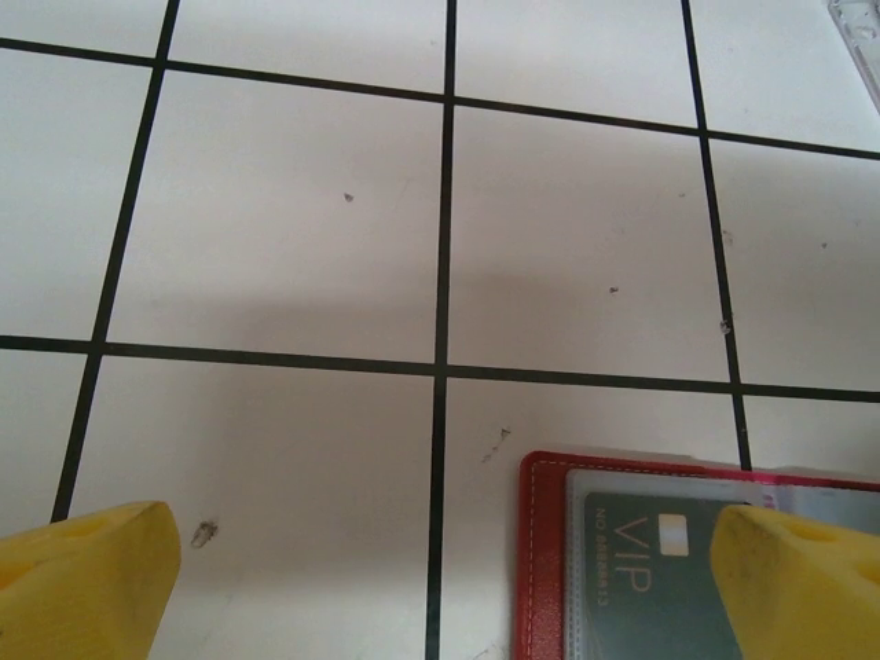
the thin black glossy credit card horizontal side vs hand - Right.
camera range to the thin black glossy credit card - 15.5 centimetres.
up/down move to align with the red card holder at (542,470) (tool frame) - 3.7 centimetres down.
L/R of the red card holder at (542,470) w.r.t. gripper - Right.
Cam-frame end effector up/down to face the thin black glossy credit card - Down.
